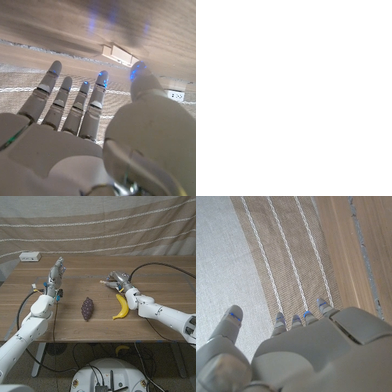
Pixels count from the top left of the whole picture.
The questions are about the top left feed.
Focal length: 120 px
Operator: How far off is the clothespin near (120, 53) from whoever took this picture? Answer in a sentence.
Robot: From the viewpoint of this photo, the clothespin near (120, 53) is 147 millimeters away.
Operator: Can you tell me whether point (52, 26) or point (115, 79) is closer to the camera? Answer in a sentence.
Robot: Between point (115, 79) and point (52, 26), the nearer to the camera turns out to be point (52, 26).
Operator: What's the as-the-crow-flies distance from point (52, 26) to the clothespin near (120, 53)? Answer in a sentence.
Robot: Taking depth into account, point (52, 26) and the clothespin near (120, 53) are 78 millimeters apart.
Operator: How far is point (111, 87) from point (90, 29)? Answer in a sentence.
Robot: The distance of point (111, 87) from point (90, 29) is about 463 millimeters.
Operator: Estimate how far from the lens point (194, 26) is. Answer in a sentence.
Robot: In camera coordinates, point (194, 26) has a depth of 101 millimeters.
